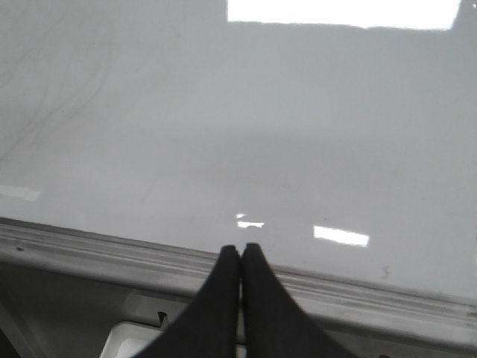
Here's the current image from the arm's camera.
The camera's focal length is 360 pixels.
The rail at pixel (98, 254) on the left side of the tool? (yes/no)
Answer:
yes
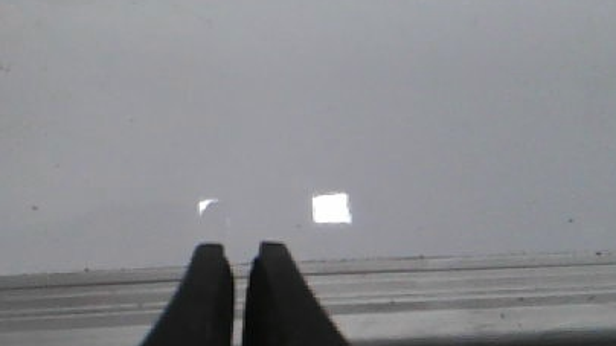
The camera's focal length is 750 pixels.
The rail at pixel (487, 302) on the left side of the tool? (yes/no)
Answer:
no
